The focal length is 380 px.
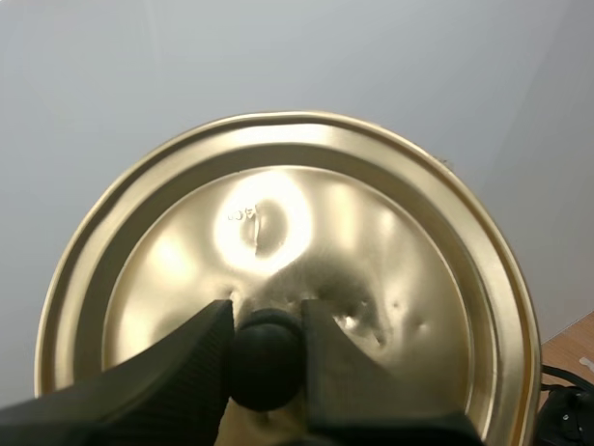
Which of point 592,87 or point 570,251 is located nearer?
point 592,87

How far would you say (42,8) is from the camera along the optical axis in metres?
0.356

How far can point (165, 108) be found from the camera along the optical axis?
40.6 cm

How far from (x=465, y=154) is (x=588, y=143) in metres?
0.201

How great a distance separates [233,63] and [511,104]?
36.5 cm

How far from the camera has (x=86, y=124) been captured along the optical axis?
1.289ft

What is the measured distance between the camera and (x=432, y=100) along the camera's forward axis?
0.467 metres

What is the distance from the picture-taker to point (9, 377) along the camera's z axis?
17.90 inches

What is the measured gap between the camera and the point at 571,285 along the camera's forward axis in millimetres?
598

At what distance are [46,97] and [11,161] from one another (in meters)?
0.077

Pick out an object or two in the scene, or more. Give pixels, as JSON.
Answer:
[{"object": "lid", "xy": [380, 250]}]

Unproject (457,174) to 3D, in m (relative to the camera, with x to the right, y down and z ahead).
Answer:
(0.217, -0.066, 0.502)

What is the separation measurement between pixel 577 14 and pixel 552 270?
1.204 feet

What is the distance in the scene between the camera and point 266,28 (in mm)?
403

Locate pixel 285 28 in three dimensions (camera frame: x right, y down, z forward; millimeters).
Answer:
(-13, -213, 407)

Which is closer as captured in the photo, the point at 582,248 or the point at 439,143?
the point at 439,143

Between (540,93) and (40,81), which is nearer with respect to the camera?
(40,81)

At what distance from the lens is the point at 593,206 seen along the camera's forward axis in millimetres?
560
